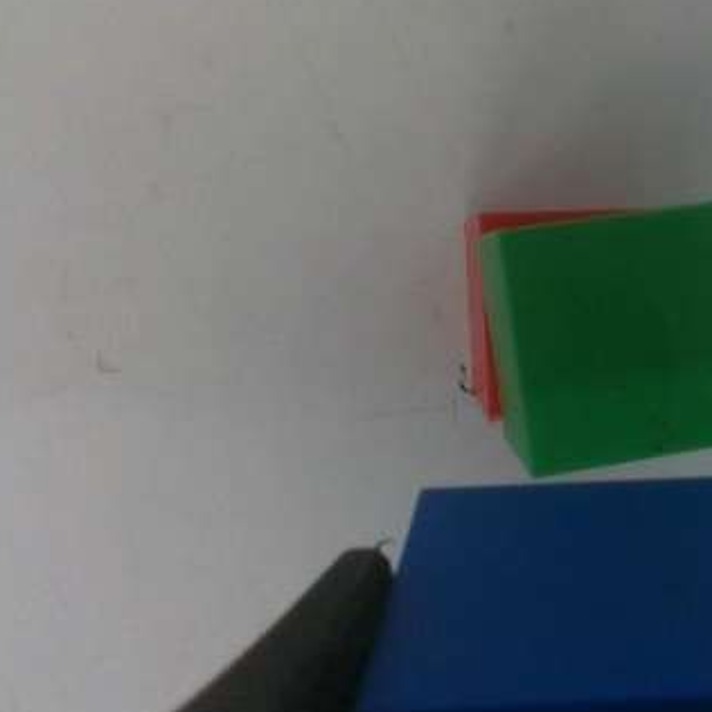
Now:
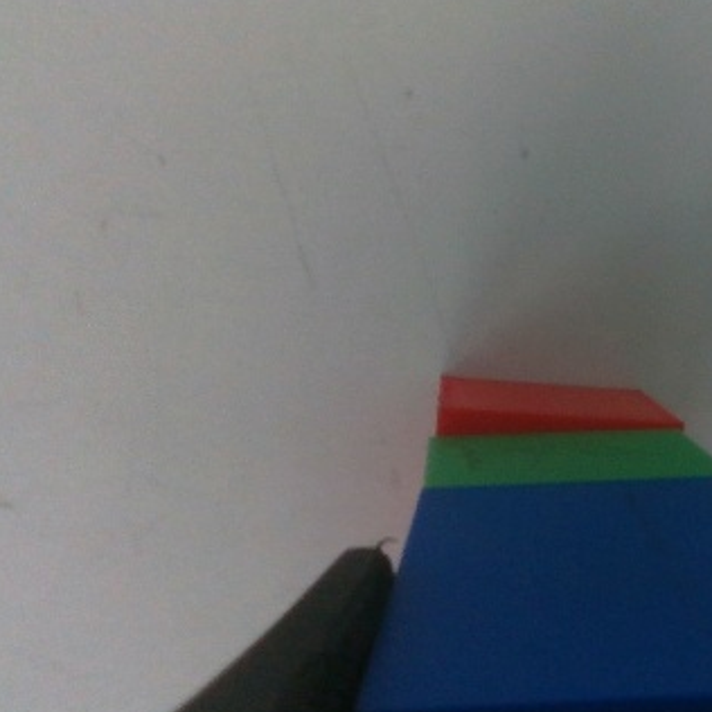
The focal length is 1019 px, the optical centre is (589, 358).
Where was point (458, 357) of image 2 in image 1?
[478, 204]
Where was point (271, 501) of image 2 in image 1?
[336, 342]
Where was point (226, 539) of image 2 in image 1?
[303, 379]
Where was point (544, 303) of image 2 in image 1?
[542, 150]
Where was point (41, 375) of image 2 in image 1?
[130, 255]
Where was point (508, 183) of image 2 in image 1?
[499, 52]
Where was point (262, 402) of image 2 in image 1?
[318, 258]
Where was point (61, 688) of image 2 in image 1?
[178, 523]
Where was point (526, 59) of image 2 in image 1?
out of view
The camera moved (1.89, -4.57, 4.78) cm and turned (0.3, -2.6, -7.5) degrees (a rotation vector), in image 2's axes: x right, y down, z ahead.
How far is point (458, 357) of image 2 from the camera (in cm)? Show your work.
Same point in image 1: (478, 204)
Lens distortion: small
Corrected for the turn = (478, 204) rotated by (-0.3, 2.6, 7.5) degrees = (545, 200)
Parallax in y = 200 − 357 = -157 px
Pixels from centre = 200 − 358 = -158 px
Depth = (focal length × move down − pixels from centre × move ahead) ÷ parallax = (1019 × (-4.57) − (-158) × 4.78) ÷ (-157) = (-4656.83 − (-755.24)) ÷ (-157) = -3901.59 ÷ (-157) = 24.9 cm
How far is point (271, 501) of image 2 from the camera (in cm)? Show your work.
Same point in image 1: (336, 342)
Lens distortion: small
Corrected for the turn = (336, 342) rotated by (-0.3, 2.6, 7.5) degrees = (388, 318)
Parallax in y = 318 − 501 = -183 px
Pixels from centre = 318 − 358 = -40 px
Depth = (focal length × move down − pixels from centre × move ahead) ÷ parallax = (1019 × (-4.57) − (-40) × 4.78) ÷ (-183) = (-4656.83 − (-191.2)) ÷ (-183) = -4465.63 ÷ (-183) = 24.4 cm
